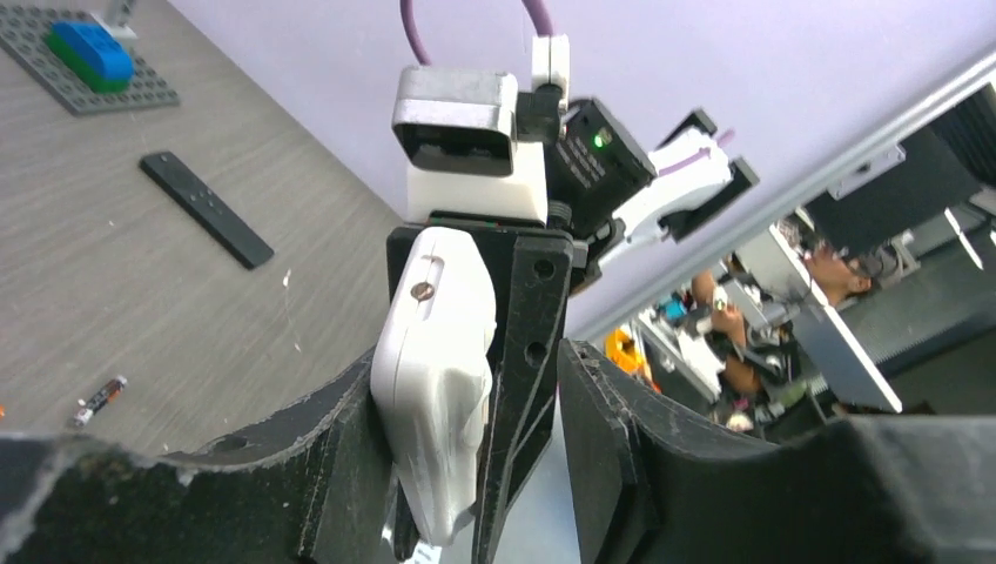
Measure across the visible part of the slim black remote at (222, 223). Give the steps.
Actual size ≈ 15.3 cm
Edges: (149, 154), (264, 262)
Size in the image = √((264 - 149)² + (262 - 154)²) = 158 px
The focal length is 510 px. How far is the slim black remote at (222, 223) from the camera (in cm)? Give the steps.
Depth = focal length · actual size / size in the image = 510 · 15.3 / 158 = 49.4 cm
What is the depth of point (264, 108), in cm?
72.1
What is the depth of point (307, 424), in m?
0.082
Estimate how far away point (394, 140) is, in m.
0.798
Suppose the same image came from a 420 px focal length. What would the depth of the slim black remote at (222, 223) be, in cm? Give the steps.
Depth = focal length · actual size / size in the image = 420 · 15.3 / 158 = 40.7 cm
